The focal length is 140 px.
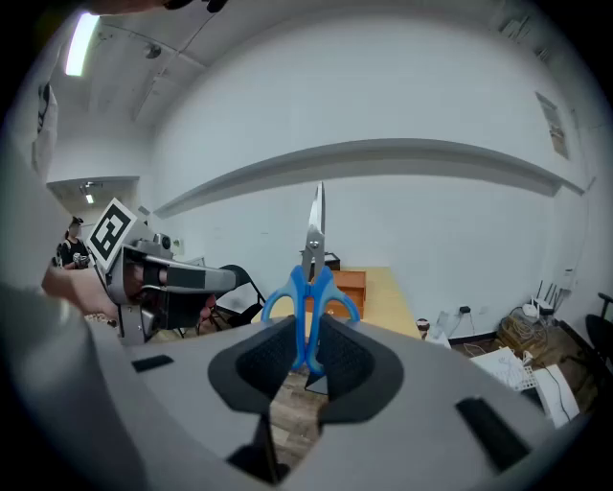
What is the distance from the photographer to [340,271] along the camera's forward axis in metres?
0.749

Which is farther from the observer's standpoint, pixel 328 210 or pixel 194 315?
pixel 328 210

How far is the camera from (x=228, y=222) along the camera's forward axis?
131.8 cm

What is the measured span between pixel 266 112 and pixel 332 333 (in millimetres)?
1249

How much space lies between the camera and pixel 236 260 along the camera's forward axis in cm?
140.8

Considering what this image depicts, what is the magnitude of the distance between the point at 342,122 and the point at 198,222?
5.917ft

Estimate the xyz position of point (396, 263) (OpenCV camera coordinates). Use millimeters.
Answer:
(579, 118, 886)

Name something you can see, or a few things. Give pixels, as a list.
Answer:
- blue scissors (308, 279)

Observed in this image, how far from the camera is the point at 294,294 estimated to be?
0.110 m

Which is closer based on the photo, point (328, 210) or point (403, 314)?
point (403, 314)

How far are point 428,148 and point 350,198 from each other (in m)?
0.596

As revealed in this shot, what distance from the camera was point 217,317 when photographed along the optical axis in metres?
1.295

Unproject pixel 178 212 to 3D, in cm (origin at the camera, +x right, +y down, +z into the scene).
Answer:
(-191.1, -48.5, 166.8)

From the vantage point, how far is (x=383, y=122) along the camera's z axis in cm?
59.0

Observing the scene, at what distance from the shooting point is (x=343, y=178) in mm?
880

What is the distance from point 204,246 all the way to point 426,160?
7.500 ft

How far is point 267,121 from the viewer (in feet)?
2.613
